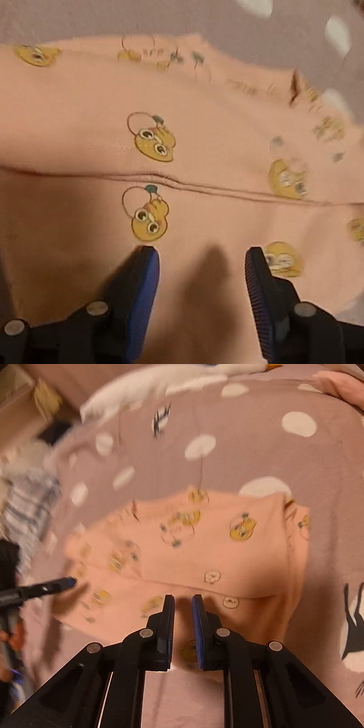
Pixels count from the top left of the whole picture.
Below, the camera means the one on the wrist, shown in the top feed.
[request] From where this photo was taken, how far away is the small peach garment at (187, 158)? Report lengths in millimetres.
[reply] 138 mm
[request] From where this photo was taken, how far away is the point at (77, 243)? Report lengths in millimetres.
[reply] 103 mm
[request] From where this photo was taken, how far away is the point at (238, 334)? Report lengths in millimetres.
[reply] 123 mm
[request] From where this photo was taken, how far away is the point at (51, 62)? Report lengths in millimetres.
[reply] 116 mm
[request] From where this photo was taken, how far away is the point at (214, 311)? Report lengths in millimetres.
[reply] 123 mm
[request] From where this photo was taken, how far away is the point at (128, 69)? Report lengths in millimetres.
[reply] 137 mm
